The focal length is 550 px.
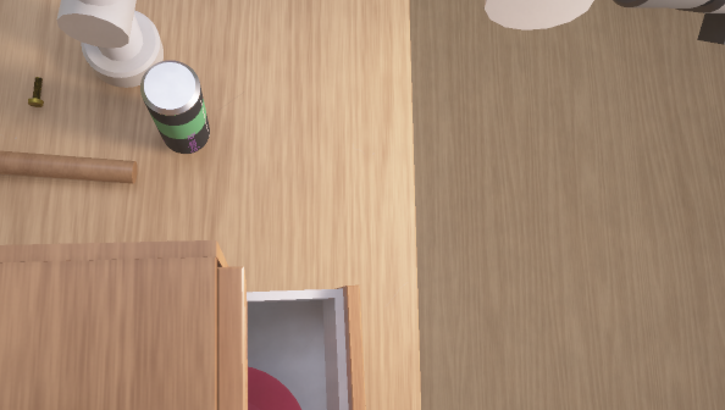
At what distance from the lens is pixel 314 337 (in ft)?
1.932

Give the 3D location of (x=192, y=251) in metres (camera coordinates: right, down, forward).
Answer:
(-0.073, 0.020, 0.233)

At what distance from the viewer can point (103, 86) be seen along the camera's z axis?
604 mm

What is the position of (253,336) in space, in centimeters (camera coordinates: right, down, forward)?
(-11.5, 13.8, 57.7)

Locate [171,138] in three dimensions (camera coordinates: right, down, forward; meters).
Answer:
(-0.196, -0.068, 0.552)

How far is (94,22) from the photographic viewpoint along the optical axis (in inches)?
18.85

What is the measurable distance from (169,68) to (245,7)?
20.7 cm

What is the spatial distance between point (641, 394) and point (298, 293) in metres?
1.354

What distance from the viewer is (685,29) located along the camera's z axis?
178.6 centimetres

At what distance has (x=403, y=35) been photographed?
2.263ft

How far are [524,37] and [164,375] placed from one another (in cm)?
165.0

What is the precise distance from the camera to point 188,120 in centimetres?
50.9

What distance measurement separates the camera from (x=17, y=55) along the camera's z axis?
591 millimetres

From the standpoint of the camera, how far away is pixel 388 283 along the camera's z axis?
62.7 centimetres

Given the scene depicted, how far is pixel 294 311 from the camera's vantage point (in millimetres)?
590
